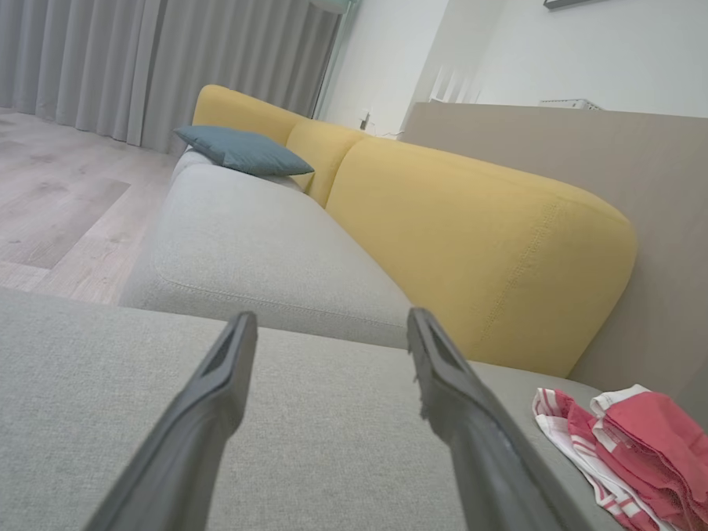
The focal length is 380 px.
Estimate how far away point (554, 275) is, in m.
0.687
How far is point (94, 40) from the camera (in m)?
2.890
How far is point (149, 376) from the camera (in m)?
0.315
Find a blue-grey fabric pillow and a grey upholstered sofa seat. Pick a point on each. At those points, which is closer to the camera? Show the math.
Blue-grey fabric pillow: at (240, 151), depth ≈ 160.0 cm
Grey upholstered sofa seat: at (247, 249), depth ≈ 72.6 cm
Comparison: 72.6 < 160.0
Answer: grey upholstered sofa seat
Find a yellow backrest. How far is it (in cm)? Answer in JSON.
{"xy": [505, 249], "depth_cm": 70.6}
